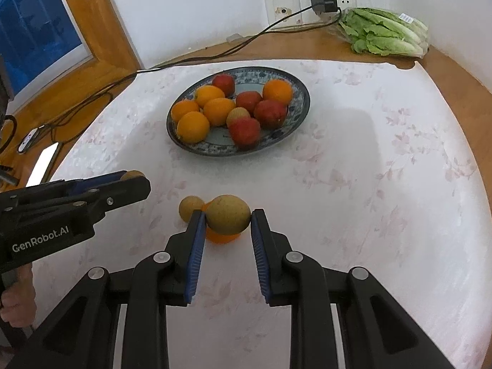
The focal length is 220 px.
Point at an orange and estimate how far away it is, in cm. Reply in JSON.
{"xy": [275, 89], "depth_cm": 23.0}
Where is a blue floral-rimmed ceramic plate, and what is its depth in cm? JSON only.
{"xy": [249, 78], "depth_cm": 30.3}
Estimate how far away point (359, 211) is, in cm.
15.4
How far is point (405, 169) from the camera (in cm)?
16.0
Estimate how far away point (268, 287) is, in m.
0.07
